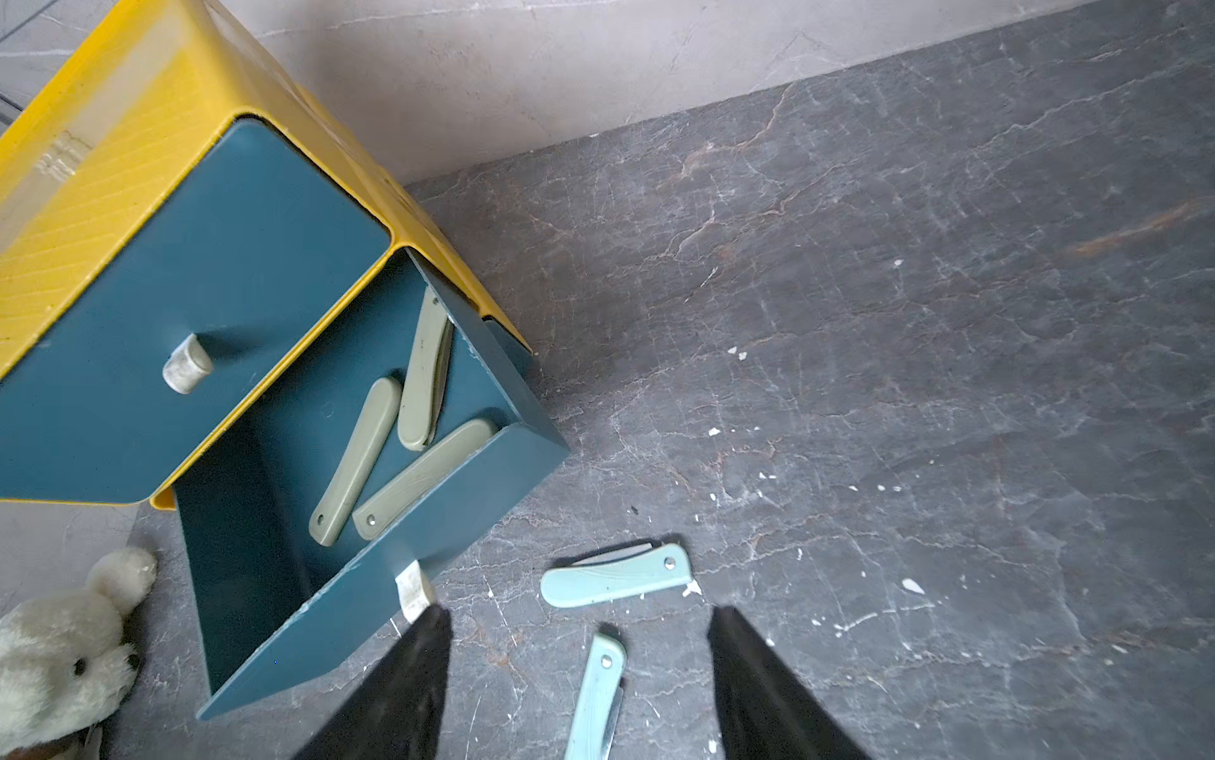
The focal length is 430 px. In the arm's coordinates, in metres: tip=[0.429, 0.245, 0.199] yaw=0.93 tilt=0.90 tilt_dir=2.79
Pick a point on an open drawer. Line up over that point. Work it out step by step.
Open drawer: pixel (297, 658)
Going straight down, the gripper lands at: (692, 587)
Offset right in the image ≈ -0.163 m
Offset up in the image ≈ -0.026 m
Image right, in the arm's axes = (cos(yaw), sin(yaw)) = (cos(0.93), sin(0.93)) = (0.598, 0.802)
Image up, in the arm's axes = (-sin(yaw), cos(yaw)) = (-0.802, 0.598)
Move = offset right × image right + offset up × image up = -0.163 × (0.598, 0.802) + (-0.026) × (-0.802, 0.598) = (-0.077, -0.146) m
New position = tip + move = (0.429, 0.245) + (-0.077, -0.146) = (0.352, 0.099) m
Length of the move = √((-0.077)² + (-0.146)²) = 0.165 m
Already lined up (within 0.02 m)? 0.165 ≥ 0.02, so no
